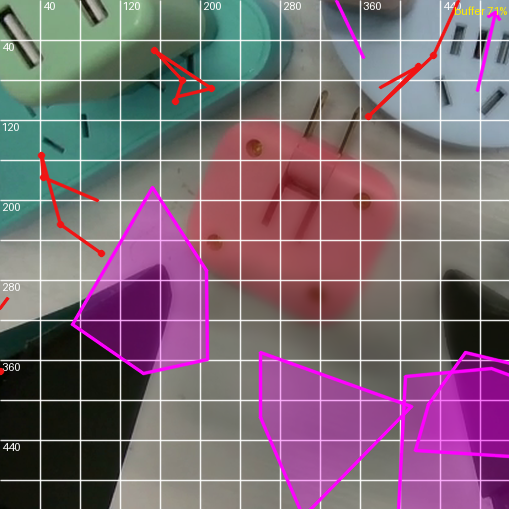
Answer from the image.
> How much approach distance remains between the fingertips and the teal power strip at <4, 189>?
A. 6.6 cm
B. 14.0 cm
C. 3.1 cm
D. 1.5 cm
C. 3.1 cm
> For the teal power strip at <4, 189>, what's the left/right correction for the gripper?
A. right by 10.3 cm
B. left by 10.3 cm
B. left by 10.3 cm
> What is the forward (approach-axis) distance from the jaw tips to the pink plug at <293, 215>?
2.3 cm.
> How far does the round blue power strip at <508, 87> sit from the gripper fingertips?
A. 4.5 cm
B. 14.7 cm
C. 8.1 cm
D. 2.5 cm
C. 8.1 cm
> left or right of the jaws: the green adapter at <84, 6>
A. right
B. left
B. left
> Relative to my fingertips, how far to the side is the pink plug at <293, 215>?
Left by 0.4 cm.
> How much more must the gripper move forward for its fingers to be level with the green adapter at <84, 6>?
1.6 cm.
